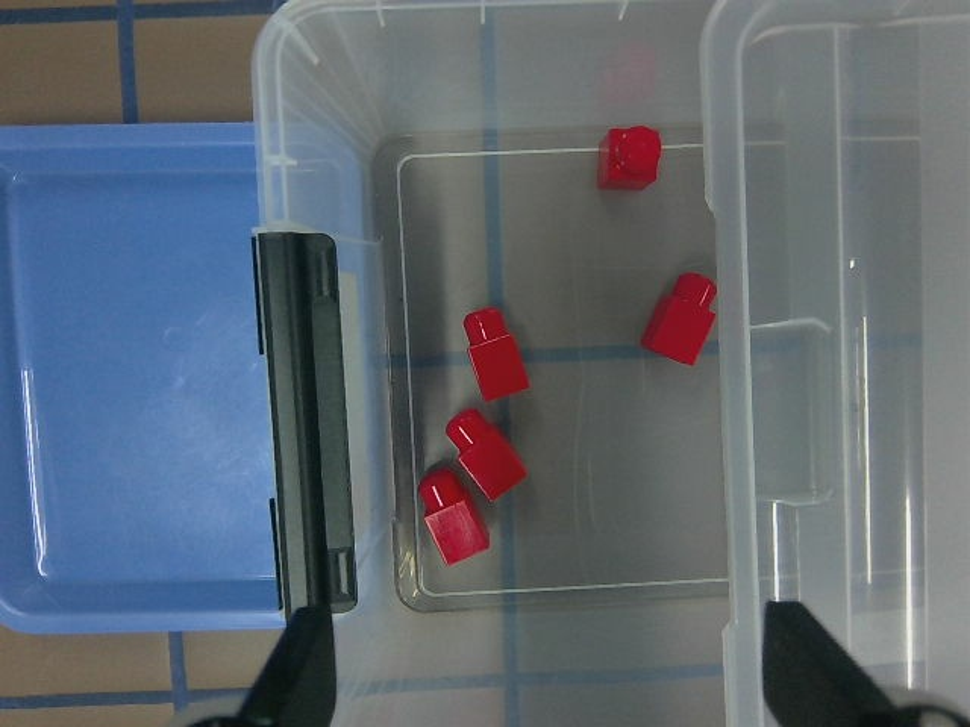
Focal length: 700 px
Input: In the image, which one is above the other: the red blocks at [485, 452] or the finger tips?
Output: In the image, the red blocks at [485, 452] is above the finger tips.
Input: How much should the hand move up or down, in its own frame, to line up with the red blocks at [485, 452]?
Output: Move the gripper 32mm down.
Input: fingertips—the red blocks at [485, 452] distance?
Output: My estimate: 297mm.
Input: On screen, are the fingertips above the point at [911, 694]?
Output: Yes.
